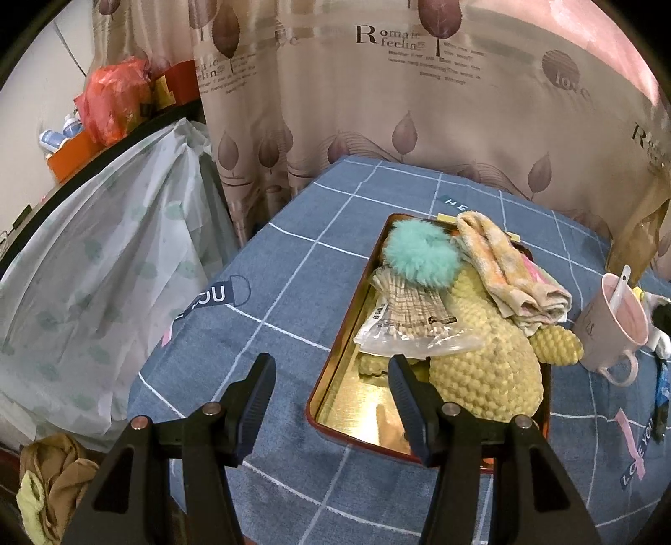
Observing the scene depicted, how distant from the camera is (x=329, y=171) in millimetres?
441

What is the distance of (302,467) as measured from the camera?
0.528 ft

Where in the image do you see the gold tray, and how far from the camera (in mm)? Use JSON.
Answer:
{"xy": [357, 403], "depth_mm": 193}

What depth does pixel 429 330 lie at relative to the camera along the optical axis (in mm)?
158

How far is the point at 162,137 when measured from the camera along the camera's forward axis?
1.487 ft

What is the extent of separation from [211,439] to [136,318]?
26.16 inches

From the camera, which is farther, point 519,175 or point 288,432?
point 519,175

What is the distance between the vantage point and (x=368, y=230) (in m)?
0.34

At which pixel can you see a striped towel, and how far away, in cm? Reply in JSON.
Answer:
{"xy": [508, 273], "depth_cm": 16.4}

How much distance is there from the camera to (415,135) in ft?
1.35

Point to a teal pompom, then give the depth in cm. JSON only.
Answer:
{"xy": [420, 256], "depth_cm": 20.3}

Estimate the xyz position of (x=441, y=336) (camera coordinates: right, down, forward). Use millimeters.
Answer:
(71, 31, 152)

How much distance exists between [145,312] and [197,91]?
609 mm

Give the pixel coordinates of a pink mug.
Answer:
(617, 327)

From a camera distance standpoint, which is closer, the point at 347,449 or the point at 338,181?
the point at 347,449

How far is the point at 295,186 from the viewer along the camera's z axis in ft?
1.87

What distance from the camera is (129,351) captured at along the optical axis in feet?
1.69

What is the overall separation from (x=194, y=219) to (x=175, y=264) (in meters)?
0.12

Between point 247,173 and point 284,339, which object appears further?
point 247,173

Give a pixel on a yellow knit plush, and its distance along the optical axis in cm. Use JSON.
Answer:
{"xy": [487, 369], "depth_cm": 12.7}

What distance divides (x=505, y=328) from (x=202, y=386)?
0.843 ft

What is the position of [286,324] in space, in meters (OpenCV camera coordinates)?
(-0.045, 0.035, 0.250)

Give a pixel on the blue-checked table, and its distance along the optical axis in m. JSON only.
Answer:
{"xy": [269, 294], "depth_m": 0.275}
